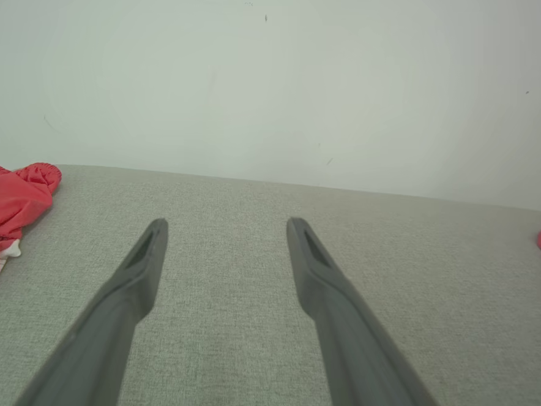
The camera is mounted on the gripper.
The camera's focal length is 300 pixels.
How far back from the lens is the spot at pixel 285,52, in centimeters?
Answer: 55.7 centimeters.
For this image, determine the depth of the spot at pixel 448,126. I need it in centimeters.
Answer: 68.0 centimeters.
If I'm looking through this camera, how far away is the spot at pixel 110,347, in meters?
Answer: 0.058 meters.
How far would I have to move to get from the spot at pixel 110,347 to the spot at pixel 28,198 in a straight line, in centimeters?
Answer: 31.4 centimeters.
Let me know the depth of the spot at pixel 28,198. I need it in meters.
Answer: 0.275 meters.
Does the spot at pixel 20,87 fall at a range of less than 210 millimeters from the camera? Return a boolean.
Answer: False
